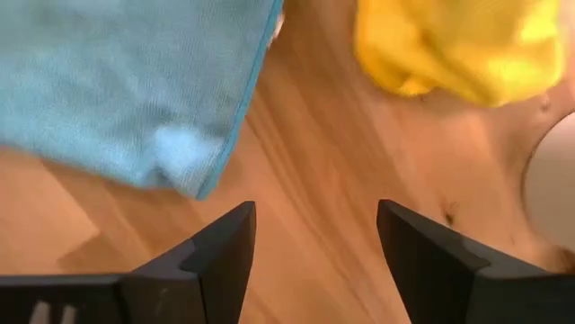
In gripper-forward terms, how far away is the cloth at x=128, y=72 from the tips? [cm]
around 6.0 cm

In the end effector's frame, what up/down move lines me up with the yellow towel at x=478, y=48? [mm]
59 mm up

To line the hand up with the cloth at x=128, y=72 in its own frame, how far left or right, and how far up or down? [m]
0.095 m to the left; 0.047 m up

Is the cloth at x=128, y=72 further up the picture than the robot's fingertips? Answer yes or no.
yes

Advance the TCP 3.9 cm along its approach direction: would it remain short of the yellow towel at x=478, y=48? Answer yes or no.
yes

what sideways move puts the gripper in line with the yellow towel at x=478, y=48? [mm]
79 mm to the right

